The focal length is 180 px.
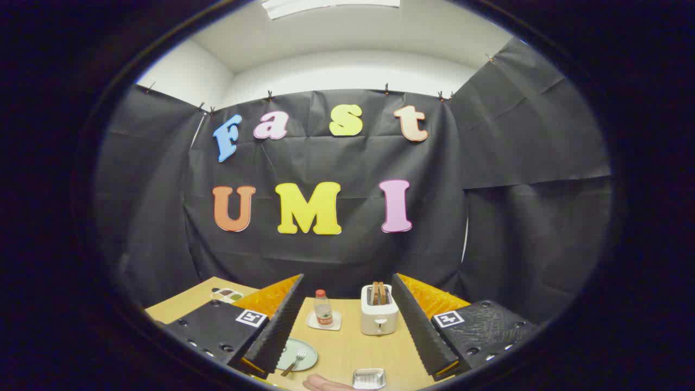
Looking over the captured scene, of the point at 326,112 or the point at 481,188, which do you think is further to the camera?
the point at 326,112

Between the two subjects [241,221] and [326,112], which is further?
[326,112]

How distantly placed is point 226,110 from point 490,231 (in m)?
2.011

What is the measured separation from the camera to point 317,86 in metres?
1.015

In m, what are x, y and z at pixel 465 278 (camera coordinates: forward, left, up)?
(0.730, -0.639, -0.517)

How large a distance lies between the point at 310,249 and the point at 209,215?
0.738 meters

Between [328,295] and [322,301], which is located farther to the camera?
[328,295]

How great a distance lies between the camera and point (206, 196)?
0.866 metres

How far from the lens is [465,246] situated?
0.803m

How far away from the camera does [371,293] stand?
1.841 ft

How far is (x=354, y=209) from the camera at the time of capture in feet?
2.971

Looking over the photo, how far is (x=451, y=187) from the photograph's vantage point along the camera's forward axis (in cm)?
86.5

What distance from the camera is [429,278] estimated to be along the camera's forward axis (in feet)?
2.716

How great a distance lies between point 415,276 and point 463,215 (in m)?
0.473

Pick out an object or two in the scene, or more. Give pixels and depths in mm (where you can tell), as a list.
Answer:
- small white tray [334,323]: 518 mm
- counter [353,347]

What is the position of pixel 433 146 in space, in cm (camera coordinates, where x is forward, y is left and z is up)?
(90.1, -47.2, 34.9)

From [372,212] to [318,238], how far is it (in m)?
0.322

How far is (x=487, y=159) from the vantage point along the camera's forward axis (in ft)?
2.149
